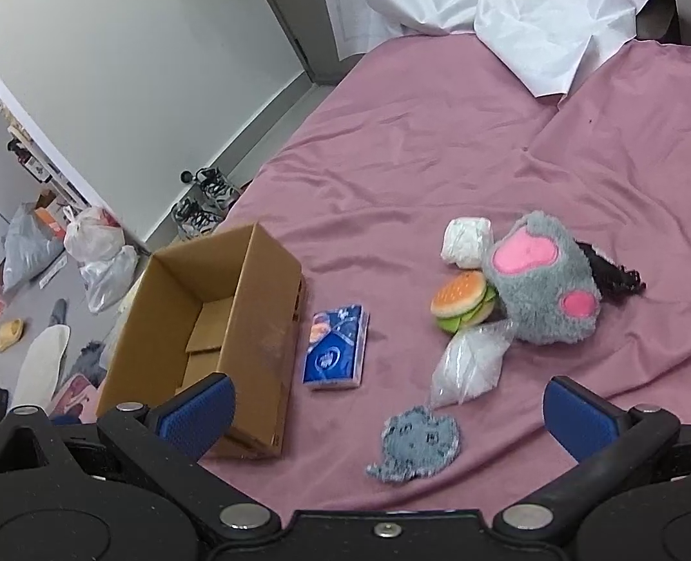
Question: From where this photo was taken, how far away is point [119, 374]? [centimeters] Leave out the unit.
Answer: 42.5

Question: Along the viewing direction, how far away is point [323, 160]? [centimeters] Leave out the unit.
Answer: 61.5

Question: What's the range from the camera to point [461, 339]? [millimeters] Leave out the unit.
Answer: 322

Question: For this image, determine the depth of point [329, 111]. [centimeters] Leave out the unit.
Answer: 68.0

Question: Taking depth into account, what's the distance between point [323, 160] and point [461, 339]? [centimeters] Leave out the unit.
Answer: 37.0

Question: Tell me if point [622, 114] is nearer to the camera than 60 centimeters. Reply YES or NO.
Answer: YES

